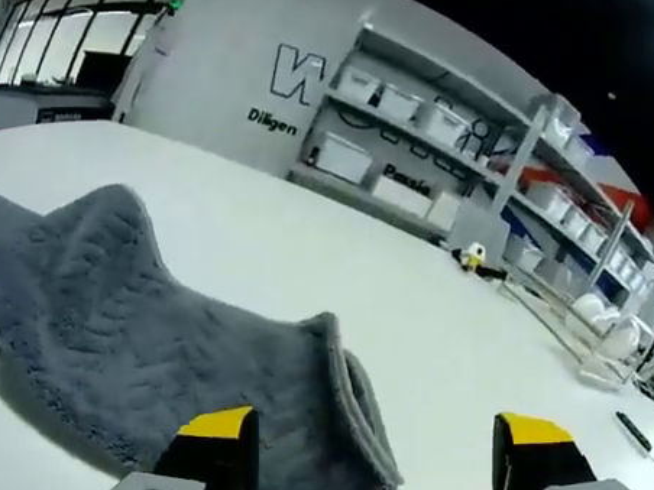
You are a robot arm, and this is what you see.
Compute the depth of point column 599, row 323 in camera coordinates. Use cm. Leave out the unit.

43.2

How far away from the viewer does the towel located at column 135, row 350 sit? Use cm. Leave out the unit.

16.8

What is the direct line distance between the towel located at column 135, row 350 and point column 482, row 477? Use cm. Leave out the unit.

27.6

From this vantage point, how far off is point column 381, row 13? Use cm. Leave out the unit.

215.0

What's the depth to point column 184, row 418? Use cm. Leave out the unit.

14.0

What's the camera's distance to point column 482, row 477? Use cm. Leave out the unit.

16.6

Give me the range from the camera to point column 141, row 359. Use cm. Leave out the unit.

16.4

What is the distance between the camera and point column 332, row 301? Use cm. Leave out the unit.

36.2

